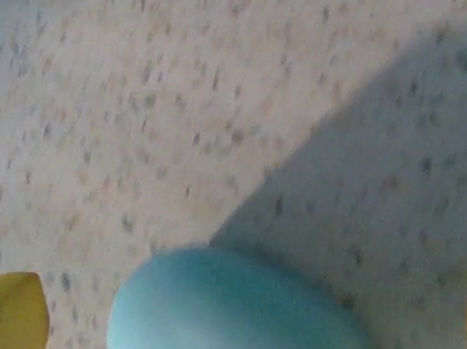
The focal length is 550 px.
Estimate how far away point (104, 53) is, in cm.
16.4
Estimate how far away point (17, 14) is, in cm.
17.8
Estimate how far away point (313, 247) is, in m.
0.133
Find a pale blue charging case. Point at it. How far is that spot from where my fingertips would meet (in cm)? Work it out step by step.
Where the fingertips would meet: at (257, 300), depth ≈ 9.3 cm
Pale blue charging case: at (240, 345), depth ≈ 11.1 cm
Ahead = object depth - fingertip depth = 11.1 - 9.3 = 1.8 cm
Right of the fingertips ≈ -0.3 cm
Down from the fingertips ≈ 1.6 cm
Straight-line distance = √(ahead² + right² + down²) = √(1.8² + (-0.3)² + 1.6²) = 2.4 cm
